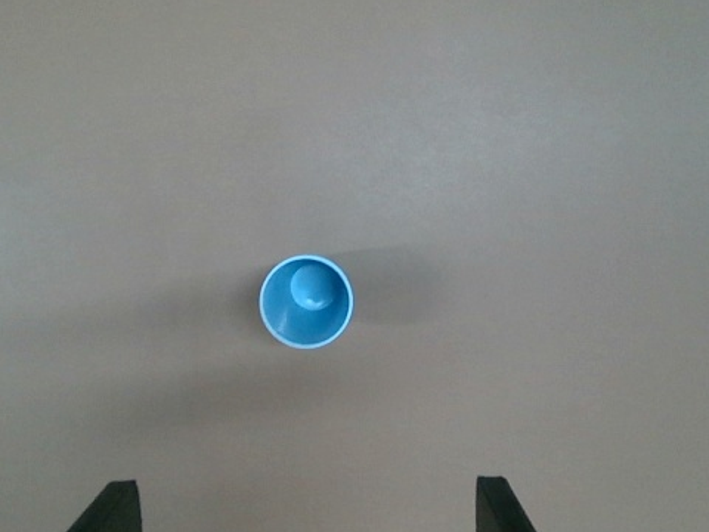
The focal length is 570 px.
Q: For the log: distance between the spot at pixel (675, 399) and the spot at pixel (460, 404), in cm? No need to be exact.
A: Approx. 22 cm.
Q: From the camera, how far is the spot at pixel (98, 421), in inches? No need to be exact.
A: Approx. 24 in.
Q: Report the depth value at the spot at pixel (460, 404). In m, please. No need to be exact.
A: Approx. 0.59 m.
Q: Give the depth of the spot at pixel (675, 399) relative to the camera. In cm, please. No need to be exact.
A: Approx. 59 cm.
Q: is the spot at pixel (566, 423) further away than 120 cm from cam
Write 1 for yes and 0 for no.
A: 0
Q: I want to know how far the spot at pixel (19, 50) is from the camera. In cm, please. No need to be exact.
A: Approx. 57 cm.
